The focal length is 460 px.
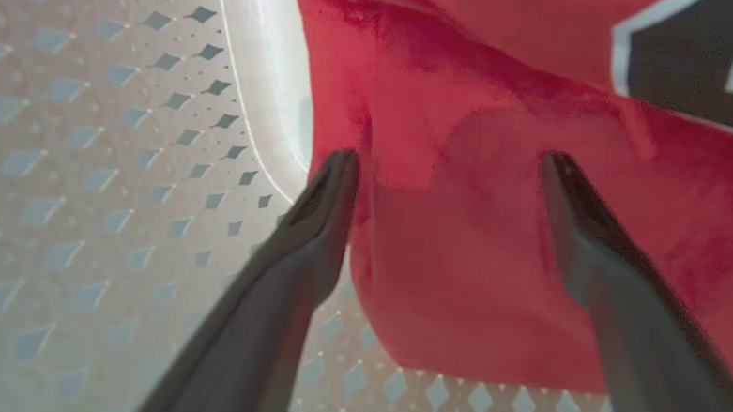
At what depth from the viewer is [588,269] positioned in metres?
0.077

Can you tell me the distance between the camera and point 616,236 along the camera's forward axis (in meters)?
0.077

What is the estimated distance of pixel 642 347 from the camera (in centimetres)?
6.3

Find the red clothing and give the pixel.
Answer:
(495,240)

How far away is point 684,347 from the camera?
5.9 centimetres

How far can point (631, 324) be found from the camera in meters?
0.066

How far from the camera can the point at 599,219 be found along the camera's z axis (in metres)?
0.081
